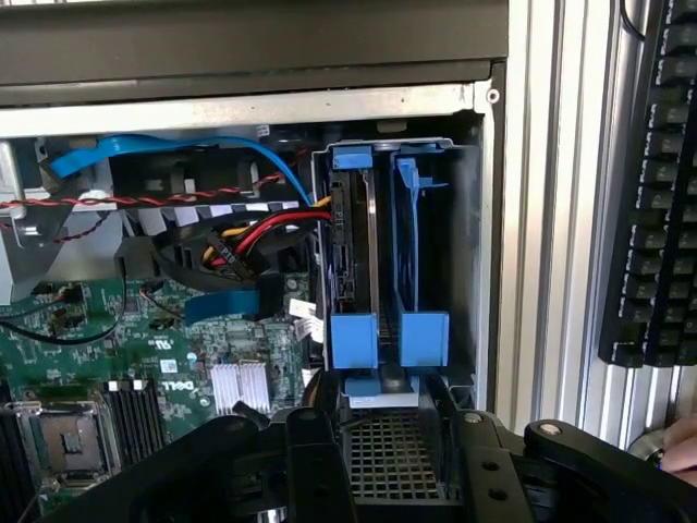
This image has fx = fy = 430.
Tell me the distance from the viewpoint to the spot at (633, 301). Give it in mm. 327 mm.
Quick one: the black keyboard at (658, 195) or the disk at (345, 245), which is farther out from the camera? The black keyboard.
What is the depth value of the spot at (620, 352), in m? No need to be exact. 0.34 m.
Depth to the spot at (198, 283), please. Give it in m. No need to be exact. 0.16 m.
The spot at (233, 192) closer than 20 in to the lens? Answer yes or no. Yes.
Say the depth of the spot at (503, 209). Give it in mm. 173 mm.
